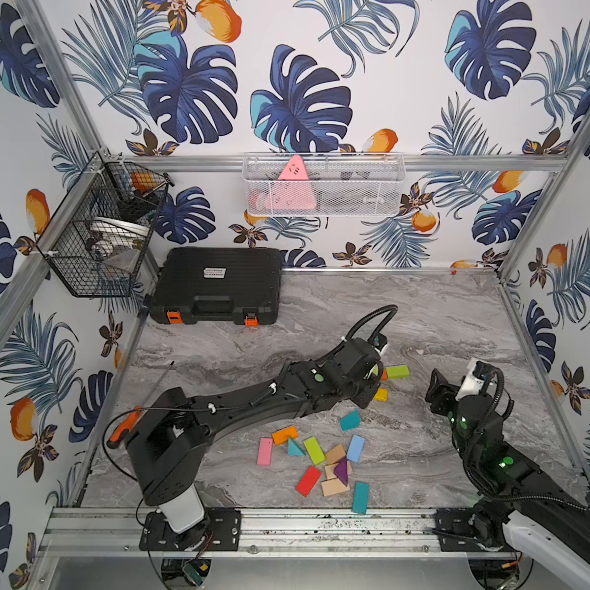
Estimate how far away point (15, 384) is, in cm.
68.5
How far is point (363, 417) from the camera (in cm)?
92.3
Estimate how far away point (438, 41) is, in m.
0.759
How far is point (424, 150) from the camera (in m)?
0.946
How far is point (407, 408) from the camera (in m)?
0.935
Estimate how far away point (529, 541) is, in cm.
59.9
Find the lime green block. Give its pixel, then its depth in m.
(317, 457), 0.849 m
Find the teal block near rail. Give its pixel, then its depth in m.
(360, 499), 0.801 m
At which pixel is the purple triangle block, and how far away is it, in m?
(341, 469), 0.808 m
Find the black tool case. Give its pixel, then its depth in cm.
(202, 285), 112.1 cm
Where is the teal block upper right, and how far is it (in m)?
(352, 420), 0.917 m
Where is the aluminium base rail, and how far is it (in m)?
(407, 533), 0.773 m
